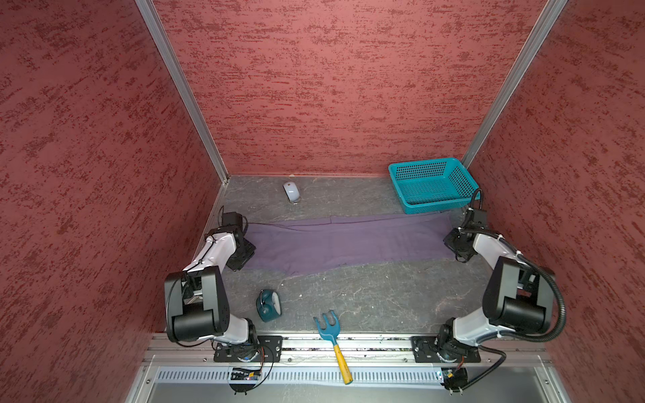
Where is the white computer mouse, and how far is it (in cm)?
(290, 187), 107.1 cm
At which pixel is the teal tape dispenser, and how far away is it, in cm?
(268, 303), 76.8 cm
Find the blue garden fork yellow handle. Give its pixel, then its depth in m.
(331, 332), 0.766 m
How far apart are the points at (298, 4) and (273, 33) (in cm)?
11.2
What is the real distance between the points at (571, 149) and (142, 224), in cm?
125.9
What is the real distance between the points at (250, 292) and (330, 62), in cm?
85.4
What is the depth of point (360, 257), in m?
0.945
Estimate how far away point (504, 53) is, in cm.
83.2
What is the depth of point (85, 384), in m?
0.561
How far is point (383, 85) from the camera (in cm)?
90.5
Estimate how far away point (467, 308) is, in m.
0.841
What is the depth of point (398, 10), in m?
0.729
